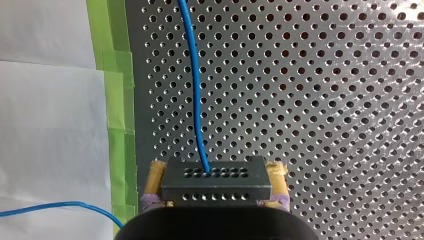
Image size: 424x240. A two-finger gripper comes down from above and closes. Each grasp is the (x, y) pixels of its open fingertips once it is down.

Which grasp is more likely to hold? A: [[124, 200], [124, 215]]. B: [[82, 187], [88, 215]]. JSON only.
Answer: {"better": "B", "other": "finger_hits_object"}

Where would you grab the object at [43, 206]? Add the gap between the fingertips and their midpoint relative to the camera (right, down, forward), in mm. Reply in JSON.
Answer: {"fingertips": [[78, 193], [80, 208]], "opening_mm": 27, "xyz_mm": [-212, 115, 480]}

